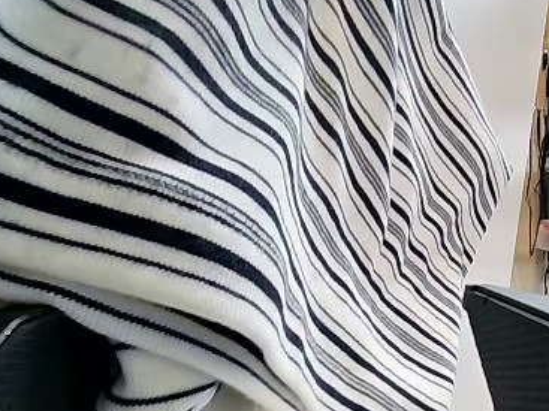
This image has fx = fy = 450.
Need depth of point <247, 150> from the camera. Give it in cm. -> roughly 9.4 cm
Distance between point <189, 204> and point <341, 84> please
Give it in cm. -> roughly 9.0 cm
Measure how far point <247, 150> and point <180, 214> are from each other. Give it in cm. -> roughly 2.2 cm
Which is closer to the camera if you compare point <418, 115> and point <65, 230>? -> point <65, 230>
